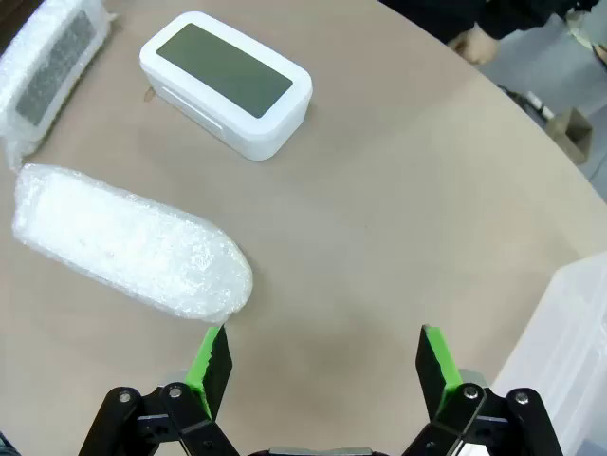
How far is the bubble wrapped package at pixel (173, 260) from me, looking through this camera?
0.170 metres

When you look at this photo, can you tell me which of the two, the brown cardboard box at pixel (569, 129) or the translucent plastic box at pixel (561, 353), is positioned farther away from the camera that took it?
The brown cardboard box

